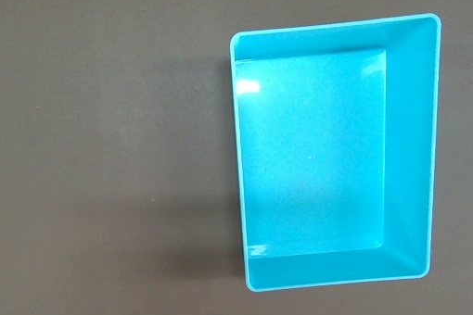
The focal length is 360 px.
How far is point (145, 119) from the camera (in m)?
0.524
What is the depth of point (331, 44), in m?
0.468
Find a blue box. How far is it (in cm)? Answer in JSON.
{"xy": [335, 101], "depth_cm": 51.6}
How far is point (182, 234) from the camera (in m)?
0.558
